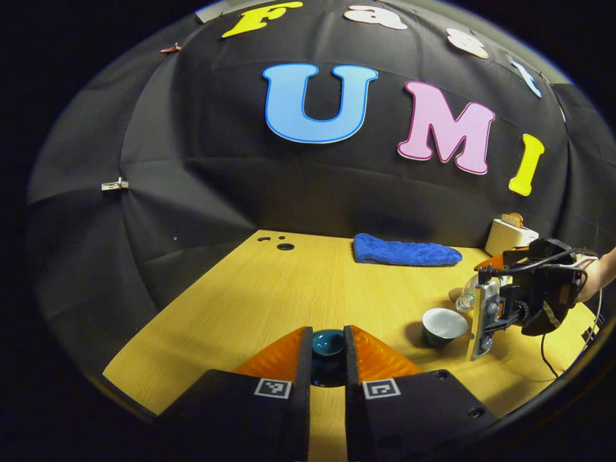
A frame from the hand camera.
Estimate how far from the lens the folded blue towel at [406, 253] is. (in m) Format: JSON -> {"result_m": 0.588}
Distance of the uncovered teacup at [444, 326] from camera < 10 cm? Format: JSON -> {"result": false}
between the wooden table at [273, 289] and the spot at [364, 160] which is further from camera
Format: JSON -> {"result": "spot at [364, 160]"}
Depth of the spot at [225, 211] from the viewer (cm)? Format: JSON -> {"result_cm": 69.0}
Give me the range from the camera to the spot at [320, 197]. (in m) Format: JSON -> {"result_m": 0.638}
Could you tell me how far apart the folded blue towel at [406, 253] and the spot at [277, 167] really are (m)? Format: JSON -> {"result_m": 0.500}
